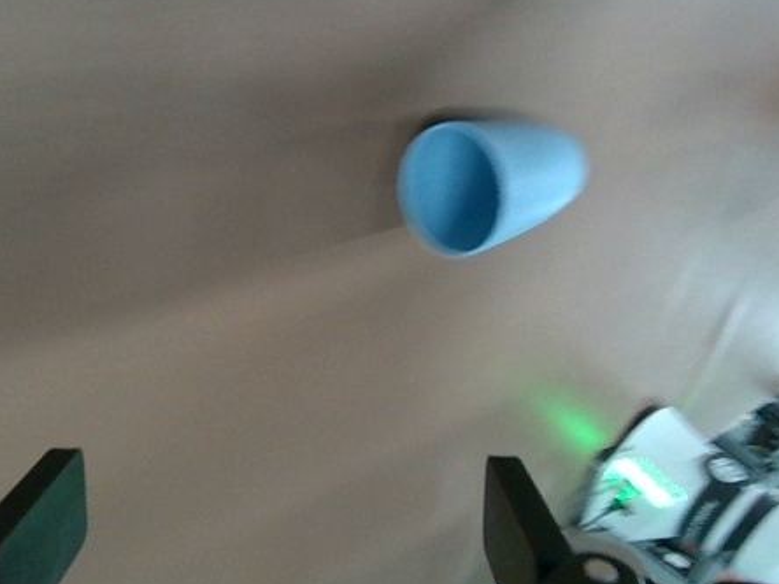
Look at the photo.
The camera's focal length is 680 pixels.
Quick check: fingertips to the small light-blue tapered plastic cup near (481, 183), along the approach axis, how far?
28.2 centimeters

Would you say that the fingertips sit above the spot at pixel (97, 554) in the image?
Yes

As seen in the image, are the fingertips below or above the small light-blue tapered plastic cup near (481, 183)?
Below

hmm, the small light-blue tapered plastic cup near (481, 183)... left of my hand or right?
Right

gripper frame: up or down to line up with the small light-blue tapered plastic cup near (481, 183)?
Up

